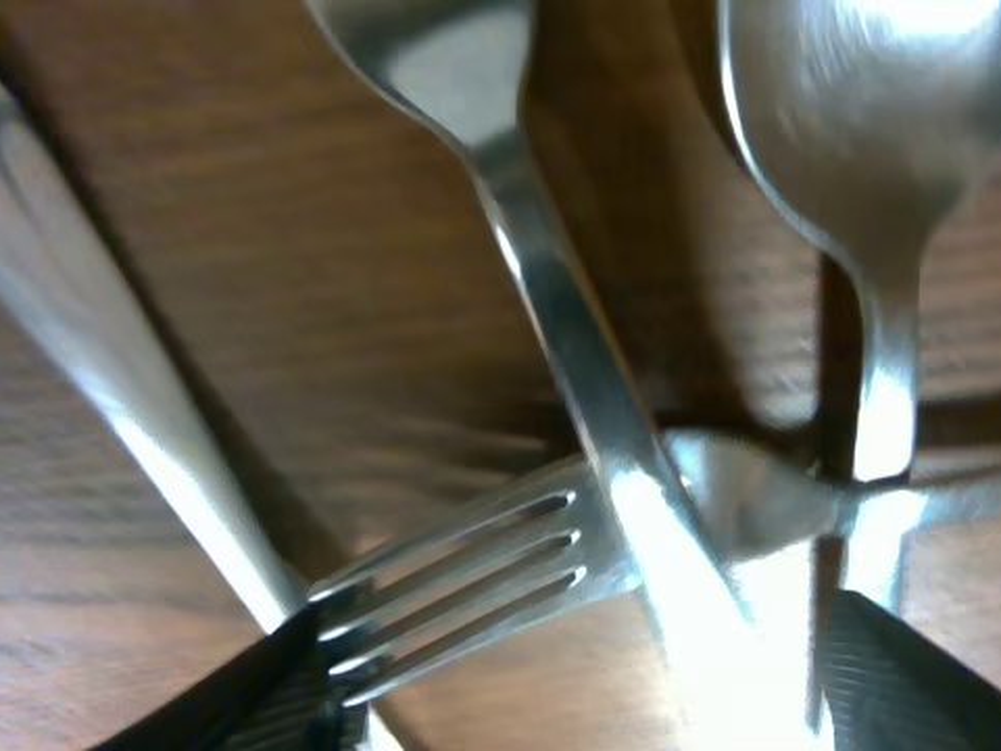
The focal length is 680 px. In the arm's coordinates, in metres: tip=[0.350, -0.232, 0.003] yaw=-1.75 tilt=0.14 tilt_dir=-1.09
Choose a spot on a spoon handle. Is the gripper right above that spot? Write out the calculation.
Spoon handle: pixel (566, 332)
Going straight down, the gripper lands at: (587, 599)
Gap right in the image ~ -0.003 m
Gap up in the image ~ 0.040 m
Image right, in the arm's axes = (cos(yaw), sin(yaw)) = (cos(-1.75), sin(-1.75)) = (-0.178, -0.984)
Image up, in the arm's axes = (-sin(yaw), cos(yaw)) = (0.984, -0.178)
Move = gap right * image right + gap up * image up = -0.003 * (-0.178, -0.984) + 0.040 * (0.984, -0.178) = (0.040, -0.004) m
New position = tip + move = (0.350, -0.232) + (0.040, -0.004) = (0.390, -0.236) m
Length of the move = sqrt(0.040**2 + (-0.004)**2) = 0.040 m
Lined up (within 0.02 m)? 0.040 >= 0.02, so no
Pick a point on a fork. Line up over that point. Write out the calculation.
Fork: pixel (461, 574)
Going straight down, the gripper lands at: (587, 599)
Gap right in the image ~ -0.018 m
Gap up in the image ~ 0.005 m
Image right, in the arm's axes = (cos(yaw), sin(yaw)) = (cos(-1.75), sin(-1.75)) = (-0.178, -0.984)
Image up, in the arm's axes = (-sin(yaw), cos(yaw)) = (0.984, -0.178)
Move = gap right * image right + gap up * image up = -0.018 * (-0.178, -0.984) + 0.005 * (0.984, -0.178) = (0.008, 0.017) m
New position = tip + move = (0.350, -0.232) + (0.008, 0.017) = (0.358, -0.215) m
Length of the move = sqrt(0.008**2 + 0.017**2) = 0.019 m
Lined up to begin with (within 0.02 m)? 0.019 < 0.02, so yes
